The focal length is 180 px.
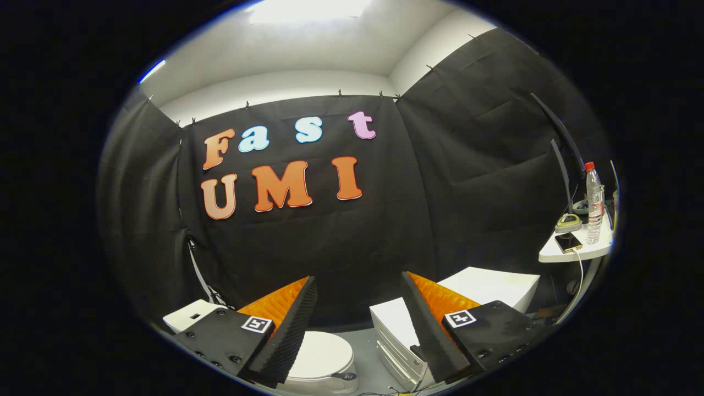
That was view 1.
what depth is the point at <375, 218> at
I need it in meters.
1.25 m

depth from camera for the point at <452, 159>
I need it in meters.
1.10 m

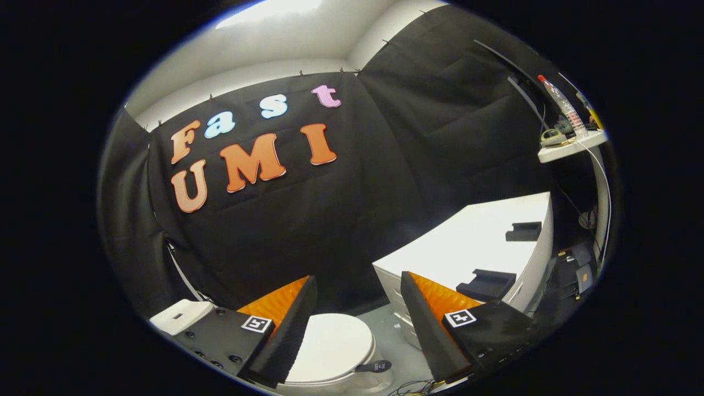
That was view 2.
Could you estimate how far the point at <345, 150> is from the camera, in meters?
1.18 m

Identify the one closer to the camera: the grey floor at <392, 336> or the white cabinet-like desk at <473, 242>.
the white cabinet-like desk

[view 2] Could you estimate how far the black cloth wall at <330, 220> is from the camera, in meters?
1.12 m

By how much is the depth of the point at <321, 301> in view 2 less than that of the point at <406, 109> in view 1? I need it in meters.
0.28 m

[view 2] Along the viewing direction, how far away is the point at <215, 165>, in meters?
0.88 m

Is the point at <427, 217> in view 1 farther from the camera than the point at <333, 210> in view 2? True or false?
true

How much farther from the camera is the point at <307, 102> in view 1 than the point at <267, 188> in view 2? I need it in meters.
0.25 m

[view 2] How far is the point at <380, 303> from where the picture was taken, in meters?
1.23 m

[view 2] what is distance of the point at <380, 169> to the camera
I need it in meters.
1.23 m

